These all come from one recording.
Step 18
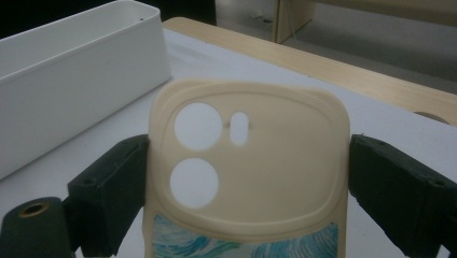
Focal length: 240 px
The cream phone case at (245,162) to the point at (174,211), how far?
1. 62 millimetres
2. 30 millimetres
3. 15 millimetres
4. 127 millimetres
2. 30 millimetres

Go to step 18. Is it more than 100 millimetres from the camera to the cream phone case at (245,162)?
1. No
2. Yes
1. No

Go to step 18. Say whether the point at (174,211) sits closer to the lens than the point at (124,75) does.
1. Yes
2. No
1. Yes

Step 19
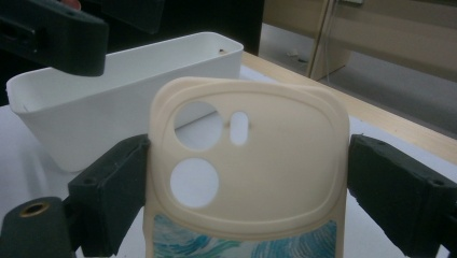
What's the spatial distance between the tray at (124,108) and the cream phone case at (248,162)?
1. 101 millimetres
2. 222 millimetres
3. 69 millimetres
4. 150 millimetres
2. 222 millimetres

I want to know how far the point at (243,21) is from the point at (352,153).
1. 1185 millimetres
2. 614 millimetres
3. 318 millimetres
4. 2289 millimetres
1. 1185 millimetres

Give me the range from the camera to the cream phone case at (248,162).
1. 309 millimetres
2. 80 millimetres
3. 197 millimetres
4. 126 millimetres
2. 80 millimetres

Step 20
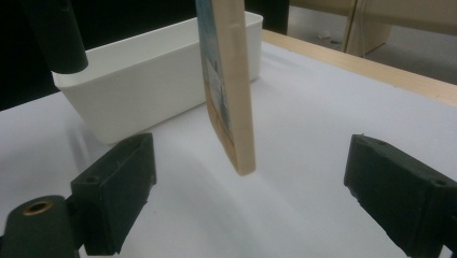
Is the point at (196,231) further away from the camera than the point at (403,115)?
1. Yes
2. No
2. No

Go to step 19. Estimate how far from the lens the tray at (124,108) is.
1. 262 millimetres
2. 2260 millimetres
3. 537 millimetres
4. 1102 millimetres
1. 262 millimetres

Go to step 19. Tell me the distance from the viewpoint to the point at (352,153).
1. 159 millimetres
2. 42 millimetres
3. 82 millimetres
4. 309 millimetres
3. 82 millimetres

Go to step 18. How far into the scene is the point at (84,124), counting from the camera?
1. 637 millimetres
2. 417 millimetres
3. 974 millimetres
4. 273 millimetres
4. 273 millimetres

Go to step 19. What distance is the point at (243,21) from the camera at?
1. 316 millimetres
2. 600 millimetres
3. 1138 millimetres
3. 1138 millimetres

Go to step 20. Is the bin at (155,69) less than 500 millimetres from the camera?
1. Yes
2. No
1. Yes

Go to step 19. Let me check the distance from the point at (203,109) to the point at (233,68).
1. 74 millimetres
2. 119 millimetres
1. 74 millimetres

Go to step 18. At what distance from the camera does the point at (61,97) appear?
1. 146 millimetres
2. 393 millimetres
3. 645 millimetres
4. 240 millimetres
4. 240 millimetres

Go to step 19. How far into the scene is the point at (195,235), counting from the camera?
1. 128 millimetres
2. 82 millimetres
2. 82 millimetres

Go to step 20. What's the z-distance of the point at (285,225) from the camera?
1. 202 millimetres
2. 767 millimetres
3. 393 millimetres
1. 202 millimetres

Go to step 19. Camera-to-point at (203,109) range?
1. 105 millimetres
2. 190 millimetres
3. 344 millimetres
3. 344 millimetres

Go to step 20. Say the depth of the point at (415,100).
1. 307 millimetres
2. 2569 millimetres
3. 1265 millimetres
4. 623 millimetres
1. 307 millimetres

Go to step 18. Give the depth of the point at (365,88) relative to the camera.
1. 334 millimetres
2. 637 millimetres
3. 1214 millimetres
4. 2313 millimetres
1. 334 millimetres

